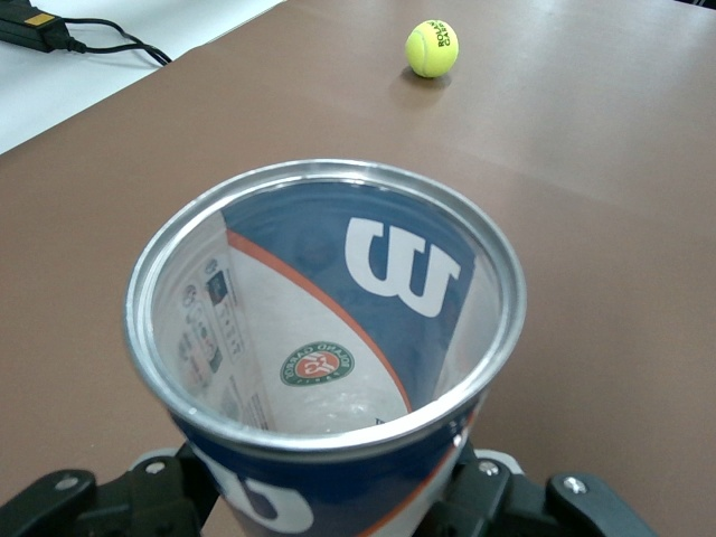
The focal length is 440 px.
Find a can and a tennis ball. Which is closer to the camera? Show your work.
Can: at (324, 312), depth ≈ 15.9 cm
Tennis ball: at (431, 45), depth ≈ 53.4 cm
Compare the depths: 15.9 < 53.4
Closer: can
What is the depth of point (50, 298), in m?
0.31
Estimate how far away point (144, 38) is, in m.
0.59
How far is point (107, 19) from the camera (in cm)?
61.5
